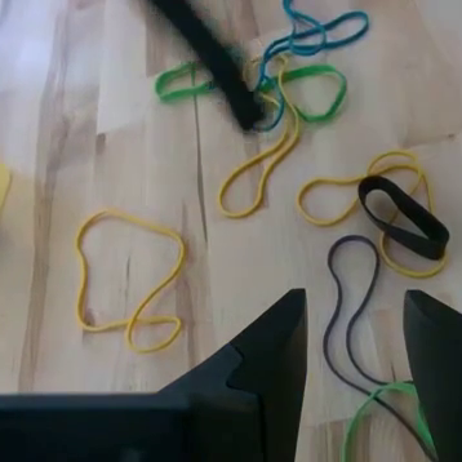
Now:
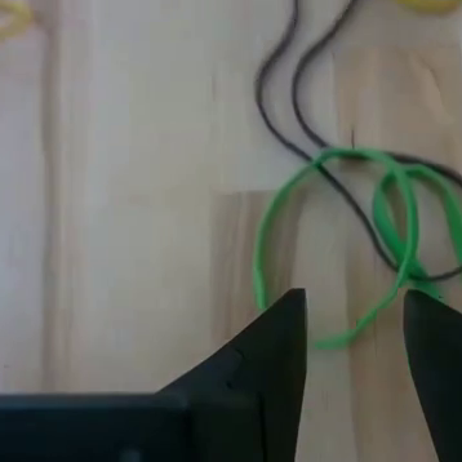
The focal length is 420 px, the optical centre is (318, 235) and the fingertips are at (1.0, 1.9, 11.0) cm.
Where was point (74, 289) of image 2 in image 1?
out of view
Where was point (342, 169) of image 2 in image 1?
[391, 398]
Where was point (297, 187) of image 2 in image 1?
[363, 414]
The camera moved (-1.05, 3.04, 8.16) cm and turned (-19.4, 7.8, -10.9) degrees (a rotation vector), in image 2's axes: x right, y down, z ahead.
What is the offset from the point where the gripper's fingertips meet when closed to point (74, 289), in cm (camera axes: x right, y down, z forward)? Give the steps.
Same point in image 1: out of view, so can't triangulate
Estimated depth ≈ 13.8 cm
Right of the camera = (x − centre x) × depth ÷ focal length = (74 − 318) × 13.8 ÷ 420 = -8.0 cm
Down from the camera = (y − centre y) × depth ÷ focal length = (289 − 235) × 13.8 ÷ 420 = 1.8 cm
Offset = (right, down, depth) − fingertips = (-8.0, 1.8, 13.8) − (1.0, 1.9, 11.0) = (-9.0, -0.1, 2.8) cm
Would the fingertips close on that exact spot? no
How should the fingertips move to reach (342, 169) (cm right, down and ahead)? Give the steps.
Same point in image 1: (391, 398)
Lens distortion: small
With the camera's turn undone = (391, 398) rotated by (19.4, -7.8, 10.9) degrees = (313, 253)
Parallax in y = 253 − 169 = 84 px
Pixels from centre = 253 − 235 = 18 px
Depth = (focal length × move down − pixels from centre × move ahead) ÷ parallax = (420 × 3.04 − 18 × 8.16) ÷ 84 = (1276.8 − 146.88) ÷ 84 = 1129.92 ÷ 84 = 13.5 cm
Right of the camera = (x − centre x) × depth ÷ focal length = (342 − 318) × 13.5 ÷ 420 = 0.8 cm
Down from the camera = (y − centre y) × depth ÷ focal length = (169 − 235) × 13.5 ÷ 420 = -2.1 cm
Offset = (right, down, depth) − fingertips = (0.8, -2.1, 13.5) − (1.0, 1.9, 11.0) = (-0.2, -4.0, 2.5) cm
Would the fingertips close on that exact spot? no
